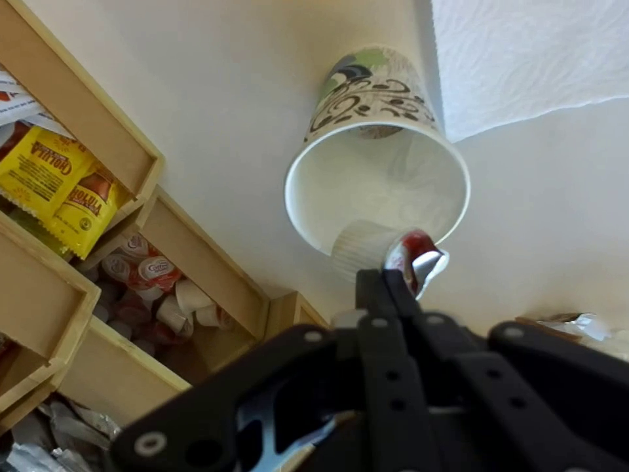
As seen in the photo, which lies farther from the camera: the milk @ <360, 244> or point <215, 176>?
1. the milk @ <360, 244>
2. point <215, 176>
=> 2.
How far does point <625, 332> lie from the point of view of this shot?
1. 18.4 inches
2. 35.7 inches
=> 1.
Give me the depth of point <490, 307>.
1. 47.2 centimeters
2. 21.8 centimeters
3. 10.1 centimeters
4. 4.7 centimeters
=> 1.
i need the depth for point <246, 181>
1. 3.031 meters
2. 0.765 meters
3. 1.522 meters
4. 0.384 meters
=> 4.
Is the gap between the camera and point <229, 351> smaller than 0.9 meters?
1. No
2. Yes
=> 2.
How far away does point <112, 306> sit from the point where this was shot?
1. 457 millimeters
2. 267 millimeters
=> 1.
